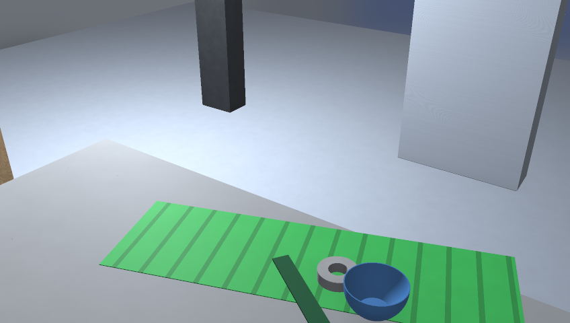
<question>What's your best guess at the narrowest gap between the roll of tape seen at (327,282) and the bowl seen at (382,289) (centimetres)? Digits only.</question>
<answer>1.3</answer>
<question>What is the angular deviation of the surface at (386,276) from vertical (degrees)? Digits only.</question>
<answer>16</answer>
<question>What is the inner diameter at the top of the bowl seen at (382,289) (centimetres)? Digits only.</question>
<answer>9.5</answer>
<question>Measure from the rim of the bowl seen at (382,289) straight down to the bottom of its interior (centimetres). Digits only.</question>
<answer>5.0</answer>
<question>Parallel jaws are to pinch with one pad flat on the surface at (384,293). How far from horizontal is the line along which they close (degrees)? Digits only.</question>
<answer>42</answer>
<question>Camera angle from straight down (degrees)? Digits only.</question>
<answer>62</answer>
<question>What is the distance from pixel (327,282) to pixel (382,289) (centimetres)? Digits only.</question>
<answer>8.7</answer>
